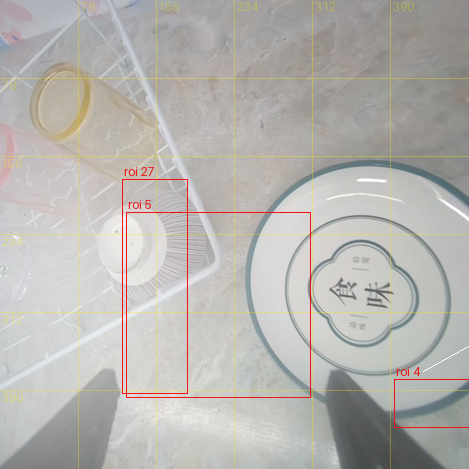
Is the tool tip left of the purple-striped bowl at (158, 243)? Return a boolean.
False

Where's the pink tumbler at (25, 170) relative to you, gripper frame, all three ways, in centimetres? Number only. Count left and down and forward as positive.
[18.0, -2.7, 18.5]

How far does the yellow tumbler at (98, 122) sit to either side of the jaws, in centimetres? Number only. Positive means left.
10.2

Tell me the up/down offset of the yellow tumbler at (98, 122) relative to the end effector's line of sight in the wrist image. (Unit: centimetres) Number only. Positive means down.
-6.7

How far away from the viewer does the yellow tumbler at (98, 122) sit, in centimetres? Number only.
22.3

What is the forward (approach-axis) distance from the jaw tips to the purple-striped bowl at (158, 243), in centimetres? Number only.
14.0

